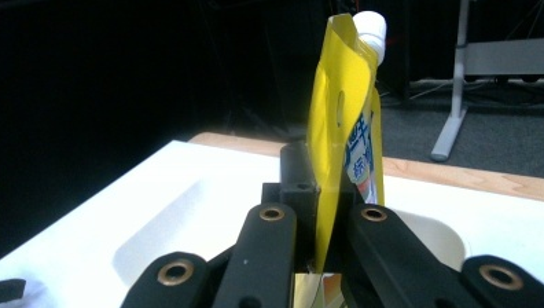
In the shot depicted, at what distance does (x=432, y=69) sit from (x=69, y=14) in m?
1.84

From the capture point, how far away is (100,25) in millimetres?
984

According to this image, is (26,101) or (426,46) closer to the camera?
(26,101)

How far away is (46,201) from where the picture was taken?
0.90 m

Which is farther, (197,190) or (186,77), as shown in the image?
(186,77)

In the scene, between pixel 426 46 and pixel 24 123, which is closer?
pixel 24 123

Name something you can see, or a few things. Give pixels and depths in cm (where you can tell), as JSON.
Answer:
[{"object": "tray", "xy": [157, 237], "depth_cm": 26.3}, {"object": "pouch", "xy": [341, 147]}]

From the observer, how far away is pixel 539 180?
0.33 metres

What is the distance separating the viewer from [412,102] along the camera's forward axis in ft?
5.99

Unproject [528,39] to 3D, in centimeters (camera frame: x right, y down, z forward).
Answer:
(117.2, -52.5, 134.0)

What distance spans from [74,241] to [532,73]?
173.2 centimetres

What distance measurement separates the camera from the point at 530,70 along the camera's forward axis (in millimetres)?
1286

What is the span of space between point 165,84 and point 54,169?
502mm

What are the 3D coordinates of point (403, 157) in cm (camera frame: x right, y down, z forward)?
(62.6, 1.6, 141.3)

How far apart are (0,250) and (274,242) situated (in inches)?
42.70

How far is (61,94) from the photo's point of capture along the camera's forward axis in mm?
907

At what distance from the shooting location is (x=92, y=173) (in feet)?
3.29

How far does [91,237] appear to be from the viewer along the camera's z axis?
41.5 cm
